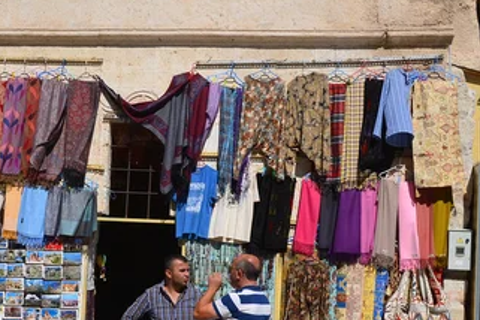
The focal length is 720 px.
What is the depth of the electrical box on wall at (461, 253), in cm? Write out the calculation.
Opposite edges: (460, 229), (459, 271)
Actual size: about 40.0 cm
Apparent size = sqrt((460 - 459)^2 + (271 - 229)^2) = 42 px
Distance = focal length * actual size / apparent size = 720 * 40.0 / 42 = 685.7 cm
